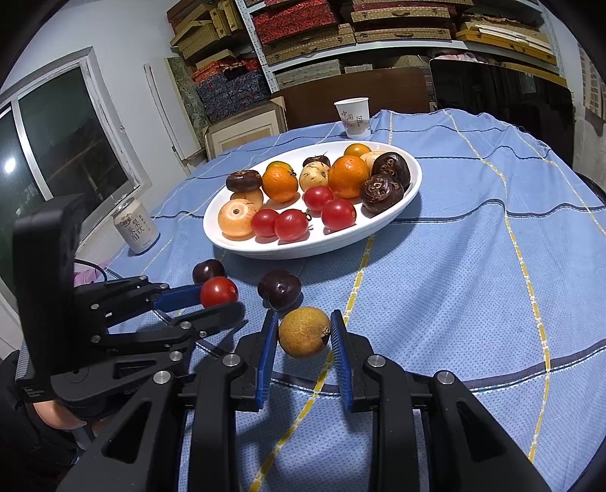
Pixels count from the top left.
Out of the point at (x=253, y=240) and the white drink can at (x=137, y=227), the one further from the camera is the white drink can at (x=137, y=227).
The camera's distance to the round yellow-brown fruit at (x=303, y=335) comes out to 11.1 cm.
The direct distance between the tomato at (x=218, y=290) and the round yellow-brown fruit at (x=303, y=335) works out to 8.5 cm.
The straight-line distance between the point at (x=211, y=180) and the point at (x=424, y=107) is 115.1 cm.
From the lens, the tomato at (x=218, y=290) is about 16.6 cm away.
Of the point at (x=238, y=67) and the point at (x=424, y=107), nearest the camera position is the point at (x=424, y=107).
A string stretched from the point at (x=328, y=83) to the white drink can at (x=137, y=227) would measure 123.6 cm.
